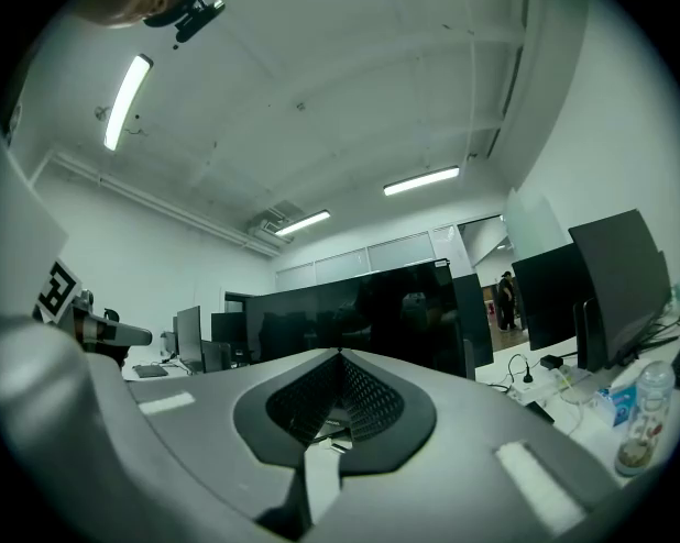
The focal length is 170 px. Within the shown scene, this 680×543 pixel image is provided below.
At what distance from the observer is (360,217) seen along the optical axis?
325.2cm

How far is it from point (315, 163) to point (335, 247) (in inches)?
64.30

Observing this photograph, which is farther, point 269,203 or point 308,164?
point 269,203

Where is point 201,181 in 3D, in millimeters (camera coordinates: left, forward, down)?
(2453, 2236, -1582)

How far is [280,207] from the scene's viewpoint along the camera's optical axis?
3.525 meters

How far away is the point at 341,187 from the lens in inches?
125.28

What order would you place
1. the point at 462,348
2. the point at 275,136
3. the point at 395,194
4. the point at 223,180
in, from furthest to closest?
the point at 395,194 > the point at 223,180 > the point at 275,136 > the point at 462,348

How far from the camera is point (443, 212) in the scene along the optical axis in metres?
2.557

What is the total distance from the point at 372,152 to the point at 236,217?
3111 mm

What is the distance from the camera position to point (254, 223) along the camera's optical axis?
3608mm

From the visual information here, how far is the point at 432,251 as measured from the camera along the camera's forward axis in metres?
2.523

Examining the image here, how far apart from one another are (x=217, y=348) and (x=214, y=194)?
311.6 cm

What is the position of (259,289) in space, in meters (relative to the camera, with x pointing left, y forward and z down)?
(1.866, 3.613, 0.420)

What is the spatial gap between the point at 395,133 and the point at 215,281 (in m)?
3.995

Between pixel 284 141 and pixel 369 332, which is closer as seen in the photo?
pixel 369 332

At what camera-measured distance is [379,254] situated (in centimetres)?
293.3

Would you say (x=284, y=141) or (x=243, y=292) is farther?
(x=243, y=292)

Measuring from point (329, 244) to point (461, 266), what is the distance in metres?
2.490

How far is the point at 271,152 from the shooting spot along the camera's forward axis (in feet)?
7.022

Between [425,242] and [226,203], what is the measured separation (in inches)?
154.29

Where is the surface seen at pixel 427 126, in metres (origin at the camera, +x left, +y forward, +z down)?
(-1.315, 1.851, -2.196)

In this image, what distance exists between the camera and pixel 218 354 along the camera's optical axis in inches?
32.18

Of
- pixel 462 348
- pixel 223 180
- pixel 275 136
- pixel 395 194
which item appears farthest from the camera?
pixel 395 194
